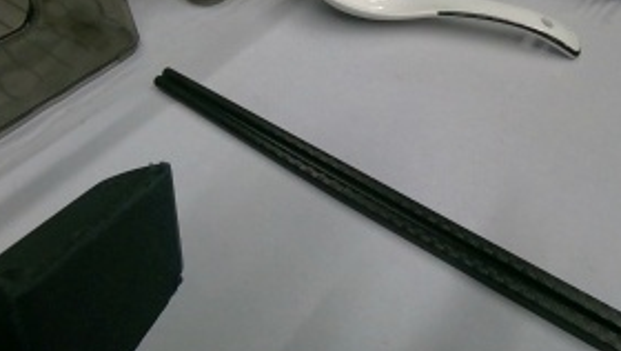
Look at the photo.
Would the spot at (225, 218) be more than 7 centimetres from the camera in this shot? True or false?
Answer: True
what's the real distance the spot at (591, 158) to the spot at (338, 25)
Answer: Around 12.2 centimetres, point to point.
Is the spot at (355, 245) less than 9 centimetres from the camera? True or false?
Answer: False
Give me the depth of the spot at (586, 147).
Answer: Approximately 17.7 centimetres.
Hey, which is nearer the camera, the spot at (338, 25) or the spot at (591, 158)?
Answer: Pretty sure it's the spot at (591, 158).
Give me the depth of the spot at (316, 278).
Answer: It's roughly 14.8 centimetres from the lens.
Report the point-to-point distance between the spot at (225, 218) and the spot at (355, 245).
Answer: Estimated: 4.3 centimetres.
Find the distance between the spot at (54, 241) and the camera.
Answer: Somewhere near 6.6 centimetres.
